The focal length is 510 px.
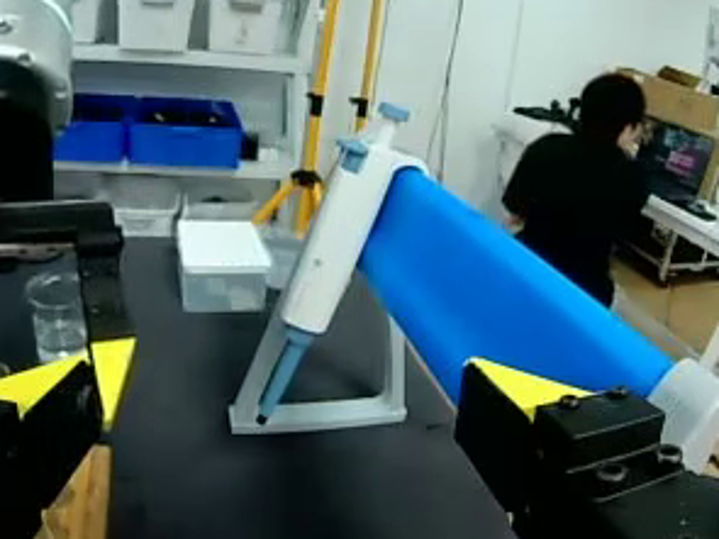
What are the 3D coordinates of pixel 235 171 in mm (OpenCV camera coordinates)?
(-460, -360, 1848)

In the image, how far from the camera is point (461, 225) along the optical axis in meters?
0.236

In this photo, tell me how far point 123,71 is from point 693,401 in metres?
2.410

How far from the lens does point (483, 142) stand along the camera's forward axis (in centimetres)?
279.5

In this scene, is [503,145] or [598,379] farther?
[503,145]

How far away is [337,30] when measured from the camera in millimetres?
2214

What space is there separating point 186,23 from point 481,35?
164.9 centimetres

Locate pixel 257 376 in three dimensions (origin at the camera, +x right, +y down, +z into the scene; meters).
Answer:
(-0.084, 0.092, 0.424)

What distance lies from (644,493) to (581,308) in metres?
0.117

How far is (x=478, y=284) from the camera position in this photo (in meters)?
0.214

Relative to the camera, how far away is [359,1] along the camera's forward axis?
2.180 meters

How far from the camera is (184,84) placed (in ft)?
7.059

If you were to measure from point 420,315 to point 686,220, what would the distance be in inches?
63.69

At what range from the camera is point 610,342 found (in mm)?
154

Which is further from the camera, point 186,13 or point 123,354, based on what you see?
point 186,13

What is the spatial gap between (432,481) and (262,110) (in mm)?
2183

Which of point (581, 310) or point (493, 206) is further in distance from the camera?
point (493, 206)

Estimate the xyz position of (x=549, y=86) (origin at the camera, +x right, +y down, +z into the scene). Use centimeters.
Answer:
(116.1, -102.8, 277.6)

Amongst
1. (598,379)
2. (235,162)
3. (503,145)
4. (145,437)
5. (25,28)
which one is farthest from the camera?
(503,145)

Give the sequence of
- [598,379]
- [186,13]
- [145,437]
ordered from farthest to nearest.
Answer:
[186,13]
[145,437]
[598,379]

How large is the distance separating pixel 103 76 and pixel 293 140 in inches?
37.06

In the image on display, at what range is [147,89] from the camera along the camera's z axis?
210.5 cm

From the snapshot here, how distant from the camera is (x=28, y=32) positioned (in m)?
0.236
